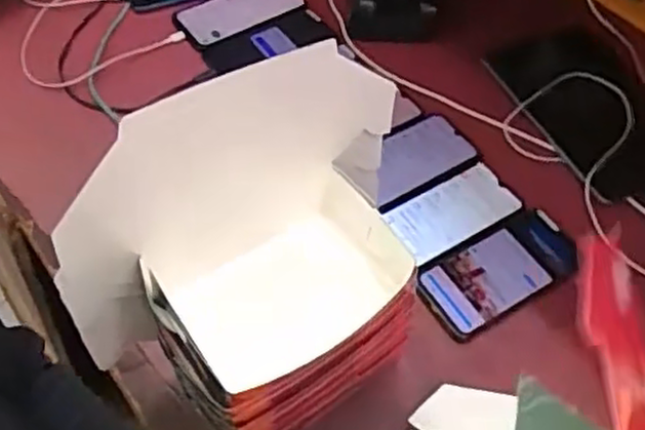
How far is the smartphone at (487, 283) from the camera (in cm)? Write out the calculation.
Edge pixels: (432, 312), (564, 232)
Physical size parallel to the image plane: about 15.3 cm
Size in pixels = sqrt((564 - 432)^2 + (312 - 232)^2) = 154 px
Focal length: about 740 px
Distance = focal length * physical size / size in pixels = 740 * 15.3 / 154 = 73.5 cm
